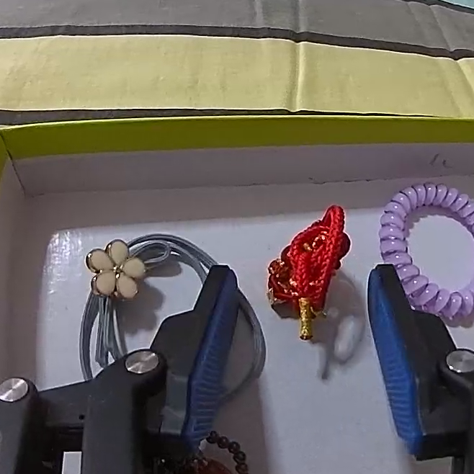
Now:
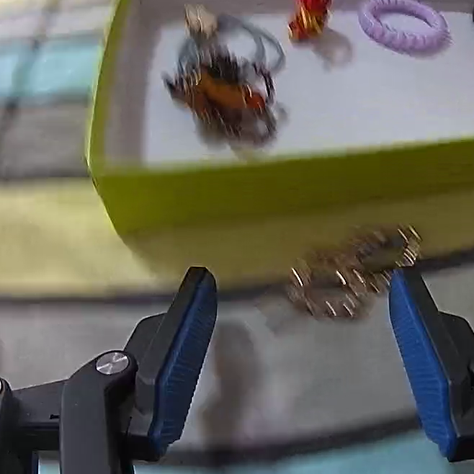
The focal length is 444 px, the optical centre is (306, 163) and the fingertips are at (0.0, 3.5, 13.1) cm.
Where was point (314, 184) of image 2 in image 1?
out of view
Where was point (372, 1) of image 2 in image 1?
[403, 199]
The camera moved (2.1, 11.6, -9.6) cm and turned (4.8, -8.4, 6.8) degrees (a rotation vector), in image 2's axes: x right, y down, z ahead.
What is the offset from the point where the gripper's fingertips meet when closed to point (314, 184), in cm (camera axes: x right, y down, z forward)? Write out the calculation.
In image 1: out of view, so can't triangulate
Estimated depth ≈ 14.4 cm
Right of the camera = (x − centre x) × depth ÷ focal length = (314 − 306) × 14.4 ÷ 444 = 0.3 cm
Down from the camera = (y − centre y) × depth ÷ focal length = (184 − 163) × 14.4 ÷ 444 = 0.7 cm
From the fingertips = (right, down, depth) − fingertips = (0.3, 0.7, 14.4) − (0.0, 3.5, 13.1) = (0.3, -2.8, 1.3) cm
Between the fingers? no
